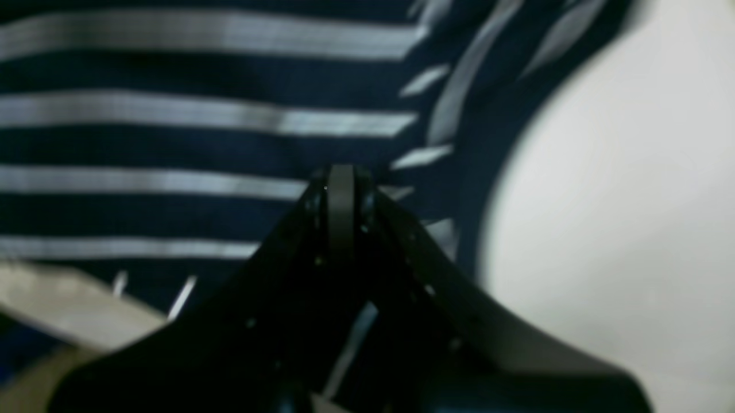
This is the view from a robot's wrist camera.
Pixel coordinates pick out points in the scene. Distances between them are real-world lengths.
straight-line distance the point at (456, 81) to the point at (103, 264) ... 174 mm
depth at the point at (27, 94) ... 124 mm
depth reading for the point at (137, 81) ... 127 mm
